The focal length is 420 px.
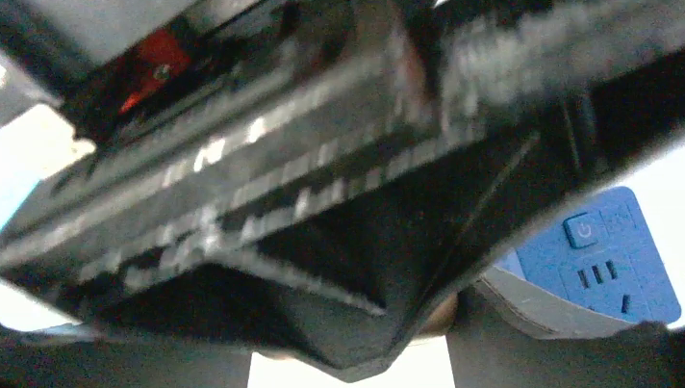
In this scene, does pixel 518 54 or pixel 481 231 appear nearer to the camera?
pixel 518 54

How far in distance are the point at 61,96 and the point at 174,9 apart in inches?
0.62

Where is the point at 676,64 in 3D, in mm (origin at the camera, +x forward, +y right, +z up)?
(41, 34, 13)

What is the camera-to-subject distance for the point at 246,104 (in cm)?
4.1

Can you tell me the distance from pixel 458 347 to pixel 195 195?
97mm

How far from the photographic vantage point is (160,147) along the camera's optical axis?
0.145ft

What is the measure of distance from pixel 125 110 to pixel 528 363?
0.074 metres

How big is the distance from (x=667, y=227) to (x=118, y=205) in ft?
1.076

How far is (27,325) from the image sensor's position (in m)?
0.232

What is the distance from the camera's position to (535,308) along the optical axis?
0.263 ft

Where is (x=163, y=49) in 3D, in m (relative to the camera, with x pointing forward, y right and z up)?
(0.063, -0.027, 0.022)

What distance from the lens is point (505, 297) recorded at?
87 mm

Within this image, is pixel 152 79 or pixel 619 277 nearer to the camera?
pixel 152 79

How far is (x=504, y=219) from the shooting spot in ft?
0.203

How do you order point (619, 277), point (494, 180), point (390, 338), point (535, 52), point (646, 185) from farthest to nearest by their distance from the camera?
point (646, 185)
point (619, 277)
point (390, 338)
point (494, 180)
point (535, 52)

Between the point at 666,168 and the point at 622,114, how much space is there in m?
0.296

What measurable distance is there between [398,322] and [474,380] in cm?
2.7

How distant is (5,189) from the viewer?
24.0 centimetres

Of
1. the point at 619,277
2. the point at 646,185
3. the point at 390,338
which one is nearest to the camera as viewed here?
the point at 390,338

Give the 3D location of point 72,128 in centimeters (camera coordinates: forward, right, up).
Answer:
(4.7, -3.1, 0.7)

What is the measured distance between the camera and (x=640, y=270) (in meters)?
0.167

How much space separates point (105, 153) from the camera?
0.161 ft
